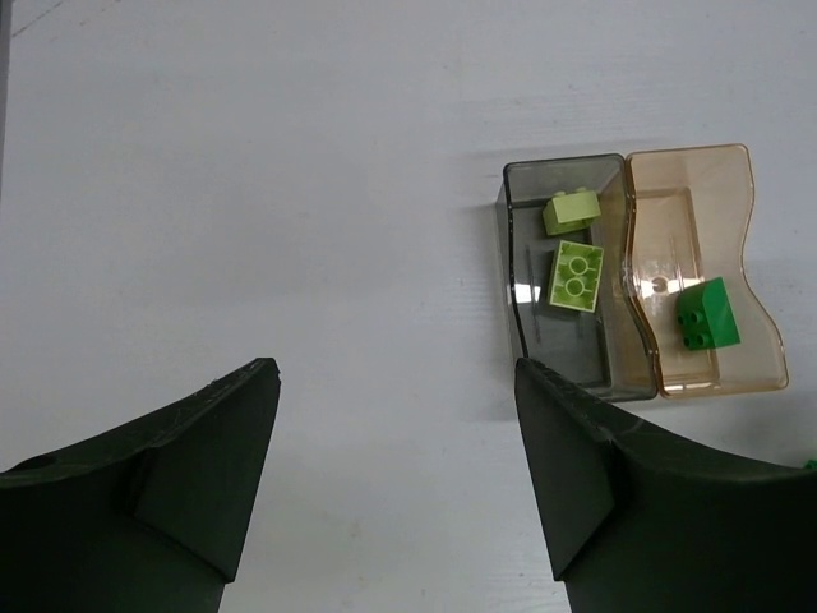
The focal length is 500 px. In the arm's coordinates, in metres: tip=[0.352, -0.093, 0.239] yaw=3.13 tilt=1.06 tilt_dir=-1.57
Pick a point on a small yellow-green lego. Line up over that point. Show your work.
Small yellow-green lego: pixel (568, 211)
Spot straight below the gripper: (411, 388)
Error right in the image ~ 0.113 m
Error up in the image ~ 0.121 m
Image right, in the arm's axes = (cos(yaw), sin(yaw)) = (cos(3.13), sin(3.13)) = (-1.000, 0.012)
Image up, in the arm's axes = (-sin(yaw), cos(yaw)) = (-0.012, -1.000)
Move = error right * image right + error up * image up = 0.113 * (-1.000, 0.012) + 0.121 * (-0.012, -1.000) = (-0.114, -0.120) m
Target = tip + move = (0.352, -0.093) + (-0.114, -0.120) = (0.238, -0.213) m
Distance to move = sqrt((-0.114)**2 + (-0.120)**2) = 0.166 m
Lined up before the move (within 0.02 m)? 0.166 >= 0.02, so no
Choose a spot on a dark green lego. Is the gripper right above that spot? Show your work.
Dark green lego: pixel (707, 325)
Spot straight below the gripper: (411, 388)
Error right in the image ~ 0.204 m
Error up in the image ~ 0.040 m
Image right, in the arm's axes = (cos(yaw), sin(yaw)) = (cos(3.13), sin(3.13)) = (-1.000, 0.012)
Image up, in the arm's axes = (-sin(yaw), cos(yaw)) = (-0.012, -1.000)
Move = error right * image right + error up * image up = 0.204 * (-1.000, 0.012) + 0.040 * (-0.012, -1.000) = (-0.204, -0.038) m
Target = tip + move = (0.352, -0.093) + (-0.204, -0.038) = (0.148, -0.131) m
Distance to move = sqrt((-0.204)**2 + (-0.038)**2) = 0.208 m
Lined up (within 0.02 m)? 0.208 >= 0.02, so no
